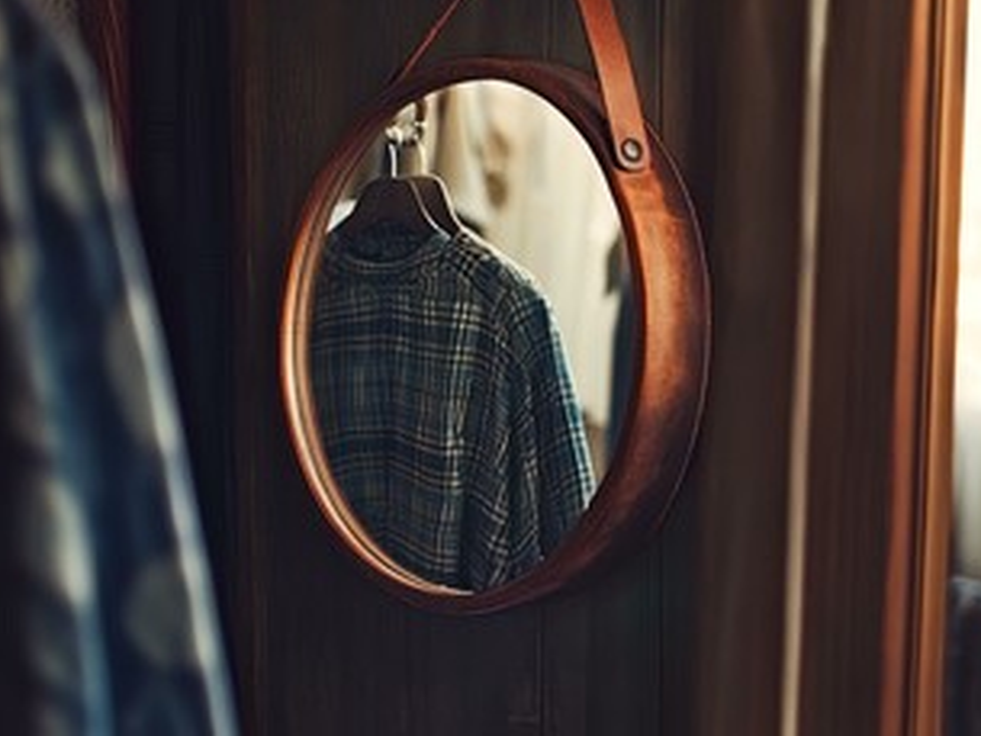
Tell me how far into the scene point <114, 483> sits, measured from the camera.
Roughly 117.8 centimeters.
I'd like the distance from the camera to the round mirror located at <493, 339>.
About 171.4 centimeters from the camera.
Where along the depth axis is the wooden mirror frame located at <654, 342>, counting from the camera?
About 158.9 centimeters from the camera.
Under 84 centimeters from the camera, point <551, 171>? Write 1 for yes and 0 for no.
0
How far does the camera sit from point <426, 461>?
Depth: 175.6 centimeters.
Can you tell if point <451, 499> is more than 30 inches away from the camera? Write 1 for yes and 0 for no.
1
